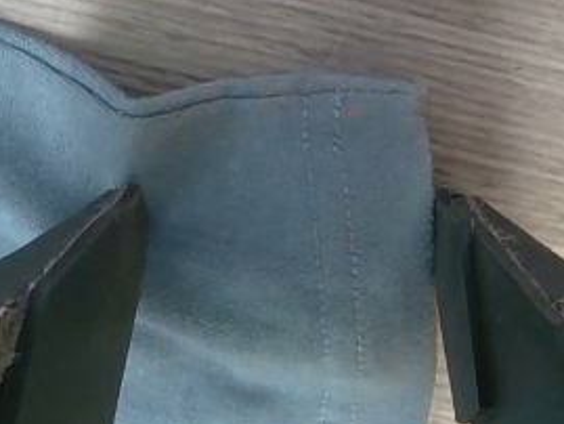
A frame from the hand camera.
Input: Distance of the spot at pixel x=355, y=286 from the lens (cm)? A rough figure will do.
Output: 16 centimetres.
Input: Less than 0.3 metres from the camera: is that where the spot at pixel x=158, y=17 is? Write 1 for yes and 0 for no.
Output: 1
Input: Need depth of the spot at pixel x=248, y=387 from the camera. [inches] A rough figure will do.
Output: 7 inches.
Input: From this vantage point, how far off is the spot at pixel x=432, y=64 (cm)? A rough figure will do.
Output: 14 centimetres.
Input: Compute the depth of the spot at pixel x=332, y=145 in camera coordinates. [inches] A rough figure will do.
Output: 6 inches.
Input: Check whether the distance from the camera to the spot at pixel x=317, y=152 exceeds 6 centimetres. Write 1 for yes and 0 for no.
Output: 1
